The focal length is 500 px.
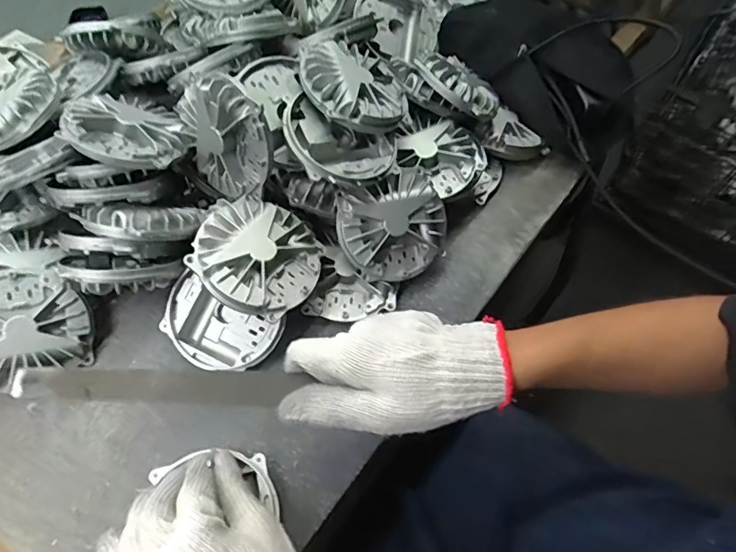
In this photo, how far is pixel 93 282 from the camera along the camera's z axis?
419 millimetres

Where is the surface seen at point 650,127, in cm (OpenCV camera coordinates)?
(68.7, -36.0, 120.9)

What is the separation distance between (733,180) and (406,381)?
1.342 meters

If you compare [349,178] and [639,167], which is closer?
[349,178]

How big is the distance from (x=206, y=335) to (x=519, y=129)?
426 mm

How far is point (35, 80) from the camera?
0.511m

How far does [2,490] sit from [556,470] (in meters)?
0.520

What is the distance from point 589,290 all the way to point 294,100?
1.567 meters

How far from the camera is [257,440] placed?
0.444m

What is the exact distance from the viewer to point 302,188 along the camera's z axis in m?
0.486

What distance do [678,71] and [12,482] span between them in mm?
1343

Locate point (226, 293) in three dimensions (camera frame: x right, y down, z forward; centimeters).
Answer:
(-11.7, 1.4, 40.9)

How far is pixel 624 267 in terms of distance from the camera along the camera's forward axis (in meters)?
1.636

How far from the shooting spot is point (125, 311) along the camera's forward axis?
497 mm

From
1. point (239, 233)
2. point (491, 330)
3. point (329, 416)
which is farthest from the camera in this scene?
point (239, 233)

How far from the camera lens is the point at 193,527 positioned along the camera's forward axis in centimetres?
32.8

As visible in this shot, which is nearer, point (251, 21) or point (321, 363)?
point (321, 363)

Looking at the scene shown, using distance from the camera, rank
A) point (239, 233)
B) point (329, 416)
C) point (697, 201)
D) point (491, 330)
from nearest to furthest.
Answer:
point (329, 416) → point (491, 330) → point (239, 233) → point (697, 201)

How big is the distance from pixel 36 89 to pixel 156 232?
21.6 cm

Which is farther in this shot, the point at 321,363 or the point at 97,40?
the point at 97,40

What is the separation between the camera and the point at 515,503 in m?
0.520

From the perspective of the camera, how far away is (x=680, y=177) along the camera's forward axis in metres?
1.287

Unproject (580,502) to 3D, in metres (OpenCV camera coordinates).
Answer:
(0.216, 0.231, 0.507)
